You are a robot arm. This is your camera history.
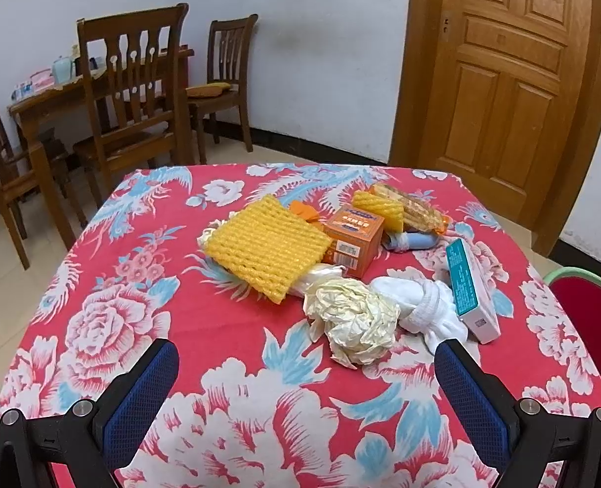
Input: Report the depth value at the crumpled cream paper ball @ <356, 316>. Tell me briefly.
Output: It's about 18.3 centimetres away.
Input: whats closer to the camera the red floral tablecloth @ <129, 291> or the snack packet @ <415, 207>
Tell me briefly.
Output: The closer one is the red floral tablecloth.
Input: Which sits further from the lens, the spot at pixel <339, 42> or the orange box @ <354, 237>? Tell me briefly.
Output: Probably the spot at pixel <339, 42>.
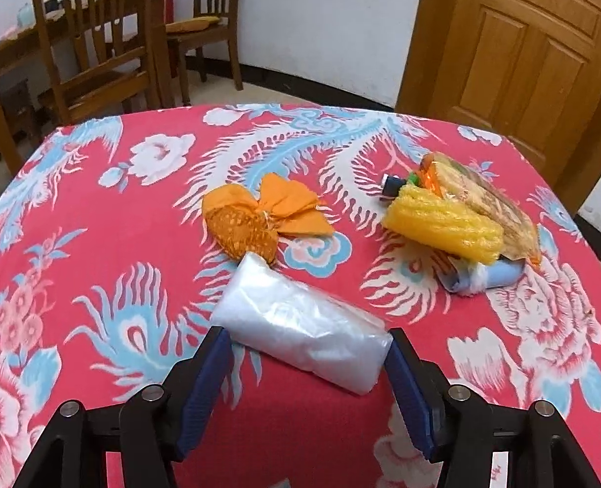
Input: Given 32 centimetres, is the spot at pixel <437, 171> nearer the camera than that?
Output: Yep
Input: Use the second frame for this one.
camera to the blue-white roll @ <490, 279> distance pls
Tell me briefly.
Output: Estimated at 14.5 centimetres.
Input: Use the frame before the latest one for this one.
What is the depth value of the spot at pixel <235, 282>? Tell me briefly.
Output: It's roughly 27.4 centimetres from the lens.
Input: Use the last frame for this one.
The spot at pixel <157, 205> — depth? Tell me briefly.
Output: Roughly 18.6 centimetres from the viewpoint.
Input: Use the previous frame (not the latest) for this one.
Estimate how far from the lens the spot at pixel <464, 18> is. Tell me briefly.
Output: It's roughly 104.2 centimetres from the lens.
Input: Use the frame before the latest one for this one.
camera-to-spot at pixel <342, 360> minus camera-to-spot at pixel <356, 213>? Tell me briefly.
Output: Just about -8.7 centimetres.
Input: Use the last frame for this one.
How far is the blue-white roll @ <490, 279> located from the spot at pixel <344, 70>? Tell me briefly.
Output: I'd say 146.6 centimetres.
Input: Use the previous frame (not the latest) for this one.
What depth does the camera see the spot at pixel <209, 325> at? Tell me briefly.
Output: Roughly 23.4 centimetres from the viewpoint.
